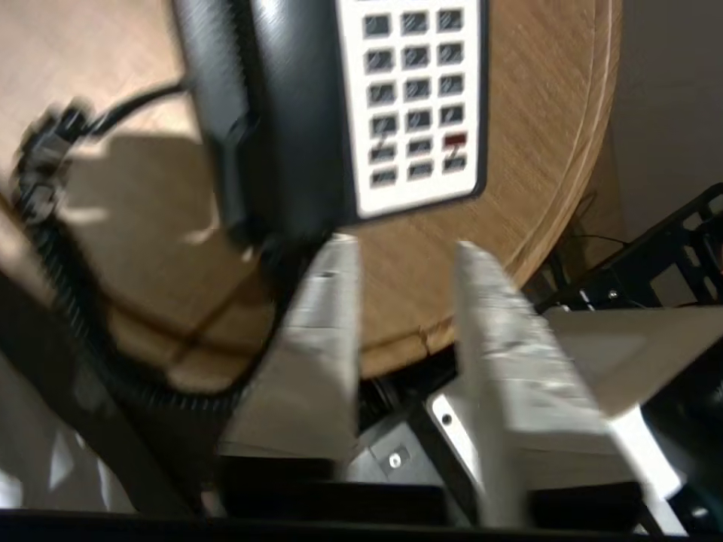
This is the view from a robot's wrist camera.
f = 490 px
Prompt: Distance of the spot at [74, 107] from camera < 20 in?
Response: Yes.

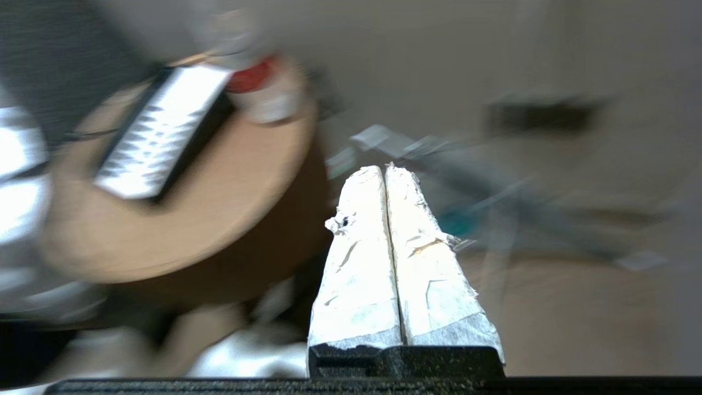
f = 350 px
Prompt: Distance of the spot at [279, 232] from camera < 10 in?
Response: No.

